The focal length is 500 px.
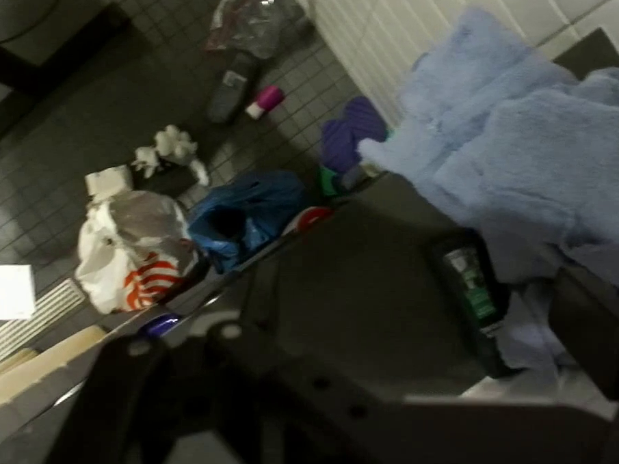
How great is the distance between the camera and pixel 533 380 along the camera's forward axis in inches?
17.36

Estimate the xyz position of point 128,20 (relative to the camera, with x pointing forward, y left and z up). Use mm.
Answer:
(1383, 494, 578)

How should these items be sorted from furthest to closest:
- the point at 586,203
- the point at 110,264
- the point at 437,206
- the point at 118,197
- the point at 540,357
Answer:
the point at 110,264
the point at 118,197
the point at 437,206
the point at 540,357
the point at 586,203

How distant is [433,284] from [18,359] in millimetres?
1250

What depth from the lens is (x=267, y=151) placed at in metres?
1.421

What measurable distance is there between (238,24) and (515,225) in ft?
3.797

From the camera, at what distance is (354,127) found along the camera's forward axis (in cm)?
140.0

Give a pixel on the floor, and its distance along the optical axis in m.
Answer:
(50, 236), 1.413 m

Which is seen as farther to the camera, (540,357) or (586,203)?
(540,357)

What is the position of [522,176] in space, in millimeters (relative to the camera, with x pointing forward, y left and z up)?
(368, -158, 41)

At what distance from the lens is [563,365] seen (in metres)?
0.421

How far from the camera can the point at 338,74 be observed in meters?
1.427

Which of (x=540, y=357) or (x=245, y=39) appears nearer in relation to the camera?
(x=540, y=357)

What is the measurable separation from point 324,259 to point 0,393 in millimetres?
775

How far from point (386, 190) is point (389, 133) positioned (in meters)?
0.985

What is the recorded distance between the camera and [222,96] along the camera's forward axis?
1366 mm

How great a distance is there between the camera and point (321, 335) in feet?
1.531

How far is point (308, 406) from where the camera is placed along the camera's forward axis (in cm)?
8.5
